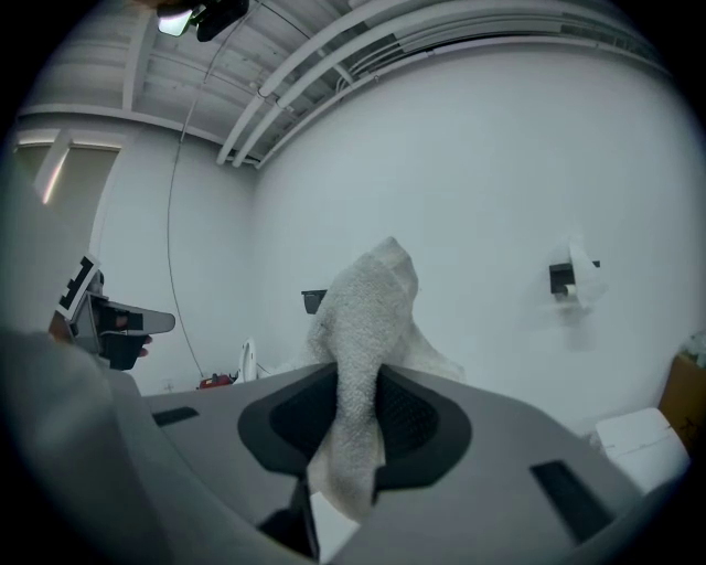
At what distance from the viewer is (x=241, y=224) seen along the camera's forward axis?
1.50m

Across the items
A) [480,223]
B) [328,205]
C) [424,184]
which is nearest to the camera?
[480,223]

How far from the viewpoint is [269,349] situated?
1.36 meters

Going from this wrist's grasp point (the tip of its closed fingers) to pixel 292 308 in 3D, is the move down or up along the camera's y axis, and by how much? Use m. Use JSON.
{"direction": "down", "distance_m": 0.127}

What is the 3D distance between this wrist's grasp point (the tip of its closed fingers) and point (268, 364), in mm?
1692

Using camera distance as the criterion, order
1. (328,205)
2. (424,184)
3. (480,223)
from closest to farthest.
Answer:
1. (480,223)
2. (424,184)
3. (328,205)

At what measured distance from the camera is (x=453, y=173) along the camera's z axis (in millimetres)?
561

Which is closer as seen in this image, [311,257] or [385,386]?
[385,386]

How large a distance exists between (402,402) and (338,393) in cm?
4.1

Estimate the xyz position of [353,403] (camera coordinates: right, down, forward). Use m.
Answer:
(-0.002, 0.073, 0.088)

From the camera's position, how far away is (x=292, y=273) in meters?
1.13

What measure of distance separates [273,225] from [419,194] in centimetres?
120.5

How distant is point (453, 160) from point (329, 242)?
745mm

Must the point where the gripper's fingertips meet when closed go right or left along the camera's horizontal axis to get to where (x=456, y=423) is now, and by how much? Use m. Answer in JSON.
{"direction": "right", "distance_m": 0.042}

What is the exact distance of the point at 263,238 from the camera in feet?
4.64

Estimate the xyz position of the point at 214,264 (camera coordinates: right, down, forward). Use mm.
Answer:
(-1318, -176, 1267)

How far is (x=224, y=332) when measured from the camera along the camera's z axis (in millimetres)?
1276

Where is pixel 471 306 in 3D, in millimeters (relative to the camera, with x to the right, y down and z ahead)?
(429, 86, 547)

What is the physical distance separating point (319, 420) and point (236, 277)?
5.866 ft

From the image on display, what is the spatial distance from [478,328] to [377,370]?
2.069 ft

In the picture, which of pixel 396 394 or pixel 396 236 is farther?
pixel 396 236

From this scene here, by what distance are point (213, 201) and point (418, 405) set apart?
2.06 m

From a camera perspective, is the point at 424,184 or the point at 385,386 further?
the point at 424,184

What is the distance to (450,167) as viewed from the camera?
0.56 metres

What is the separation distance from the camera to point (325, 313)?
0.350 feet

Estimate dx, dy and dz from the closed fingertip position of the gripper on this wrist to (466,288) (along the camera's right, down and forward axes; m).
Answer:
(0.418, -0.033, 0.453)

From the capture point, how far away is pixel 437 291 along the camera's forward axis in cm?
61.9
